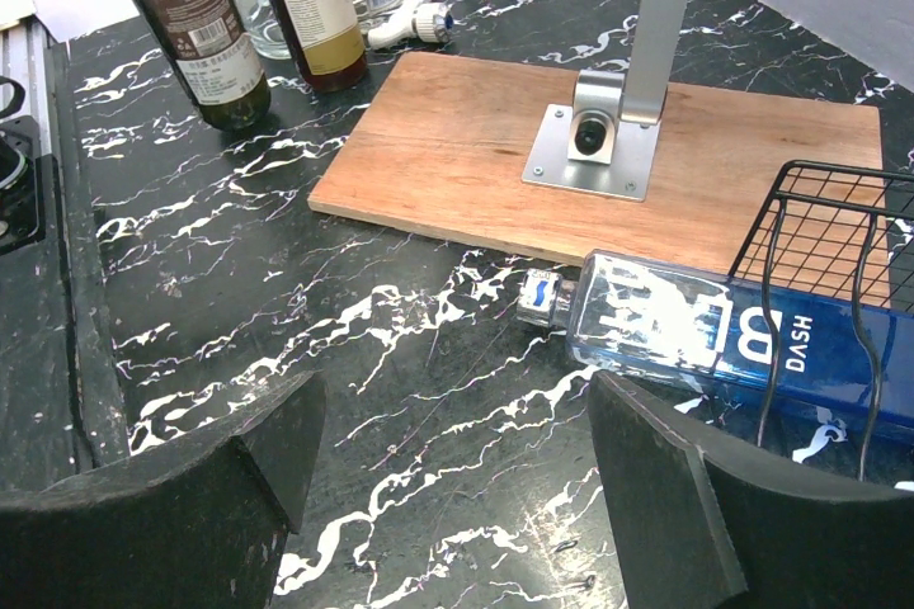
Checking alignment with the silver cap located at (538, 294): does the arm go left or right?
right
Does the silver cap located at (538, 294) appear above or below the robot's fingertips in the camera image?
above
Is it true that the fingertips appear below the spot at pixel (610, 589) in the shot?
no
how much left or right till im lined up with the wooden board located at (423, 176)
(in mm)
28 left
